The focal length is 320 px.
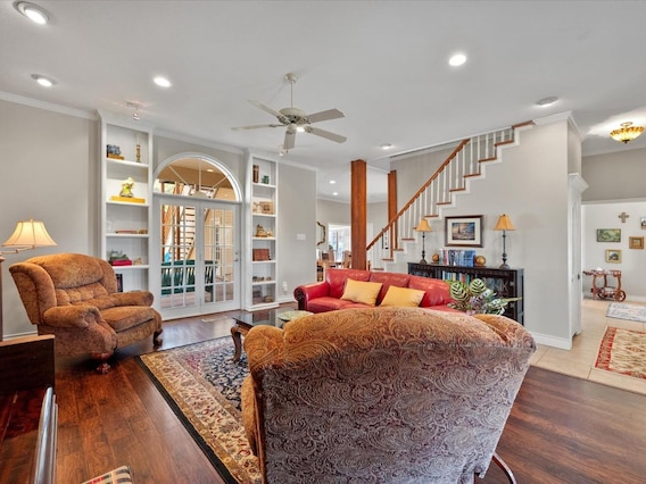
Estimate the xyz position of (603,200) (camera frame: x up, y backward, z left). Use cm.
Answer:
(68, -516, -461)

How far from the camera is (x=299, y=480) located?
1056mm

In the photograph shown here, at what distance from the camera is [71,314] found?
3.02 meters

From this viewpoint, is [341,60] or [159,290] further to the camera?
[159,290]

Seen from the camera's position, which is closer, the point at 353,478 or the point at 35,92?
the point at 353,478

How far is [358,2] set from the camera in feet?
7.23

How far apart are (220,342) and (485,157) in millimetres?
4726

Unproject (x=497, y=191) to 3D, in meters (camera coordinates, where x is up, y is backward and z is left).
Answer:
(0.72, -4.51, -2.49)

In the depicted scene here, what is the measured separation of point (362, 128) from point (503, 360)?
4.10 m

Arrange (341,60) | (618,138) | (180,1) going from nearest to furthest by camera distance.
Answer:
(180,1), (341,60), (618,138)

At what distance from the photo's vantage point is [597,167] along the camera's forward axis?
527 centimetres

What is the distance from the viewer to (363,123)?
438cm

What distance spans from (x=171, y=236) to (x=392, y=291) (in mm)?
3600

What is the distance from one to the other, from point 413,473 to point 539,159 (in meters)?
4.33

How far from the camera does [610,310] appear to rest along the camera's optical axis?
5.94 meters

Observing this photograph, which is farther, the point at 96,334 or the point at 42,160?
the point at 42,160

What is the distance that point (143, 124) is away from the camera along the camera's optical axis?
181 inches

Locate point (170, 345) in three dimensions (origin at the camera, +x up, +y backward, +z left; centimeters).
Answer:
(-123, -384, 180)

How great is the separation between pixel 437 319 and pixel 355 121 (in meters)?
3.82

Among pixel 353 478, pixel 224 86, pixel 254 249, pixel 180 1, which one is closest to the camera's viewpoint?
pixel 353 478

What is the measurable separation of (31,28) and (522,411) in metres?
4.81

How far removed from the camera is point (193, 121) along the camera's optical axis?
14.6 ft

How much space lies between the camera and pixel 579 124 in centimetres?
420
